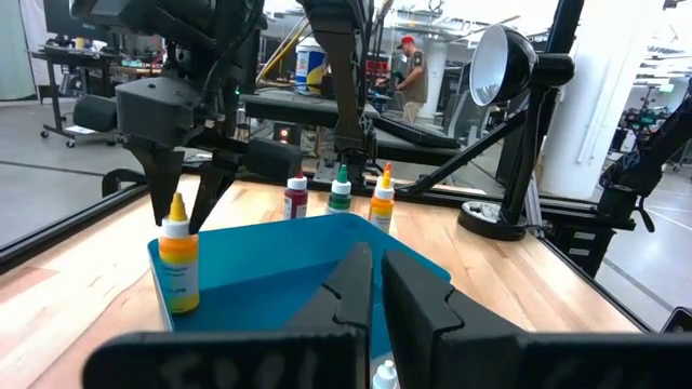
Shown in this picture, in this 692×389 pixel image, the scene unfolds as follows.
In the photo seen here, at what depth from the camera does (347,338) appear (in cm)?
3.5

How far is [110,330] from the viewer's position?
343mm

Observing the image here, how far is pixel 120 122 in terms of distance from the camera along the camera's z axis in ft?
0.81

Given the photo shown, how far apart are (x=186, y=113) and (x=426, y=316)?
23.6cm

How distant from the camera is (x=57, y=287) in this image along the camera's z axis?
1.282ft

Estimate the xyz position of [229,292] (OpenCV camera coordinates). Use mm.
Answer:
(-139, 109, 405)

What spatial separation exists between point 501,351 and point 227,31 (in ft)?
0.97

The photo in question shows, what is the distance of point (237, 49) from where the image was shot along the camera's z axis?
282 millimetres

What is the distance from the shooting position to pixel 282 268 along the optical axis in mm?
456

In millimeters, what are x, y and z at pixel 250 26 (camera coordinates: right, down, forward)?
(-79, -138, 280)

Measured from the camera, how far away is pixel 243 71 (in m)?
0.30

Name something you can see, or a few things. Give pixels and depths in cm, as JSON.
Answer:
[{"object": "yellow-topped food coloring bottle", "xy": [178, 255], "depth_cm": 34.4}]

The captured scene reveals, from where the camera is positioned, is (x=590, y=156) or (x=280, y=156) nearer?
(x=280, y=156)

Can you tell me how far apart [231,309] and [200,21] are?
28.1 cm

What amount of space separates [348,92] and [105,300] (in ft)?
1.58

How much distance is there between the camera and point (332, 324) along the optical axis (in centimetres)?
5.9

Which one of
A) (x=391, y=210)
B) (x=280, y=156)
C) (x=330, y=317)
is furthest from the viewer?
(x=391, y=210)

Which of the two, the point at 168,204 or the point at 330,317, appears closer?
the point at 330,317
